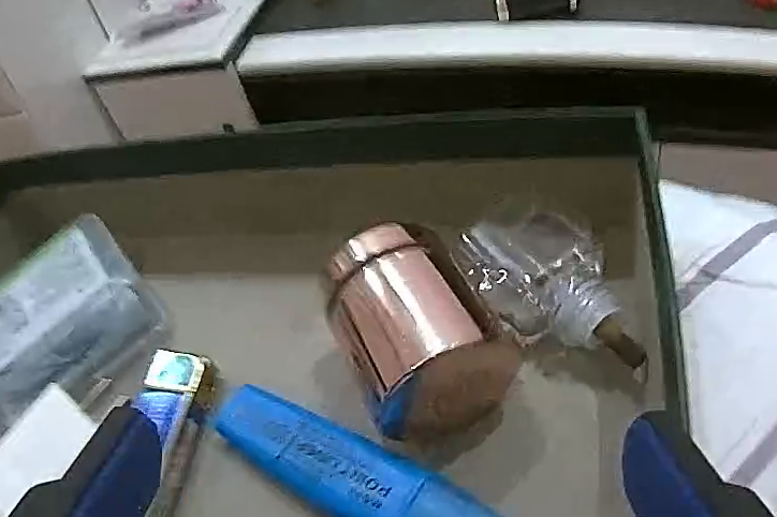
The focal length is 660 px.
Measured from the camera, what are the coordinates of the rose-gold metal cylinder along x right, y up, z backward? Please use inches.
[0.5, -1.2, -6.8]

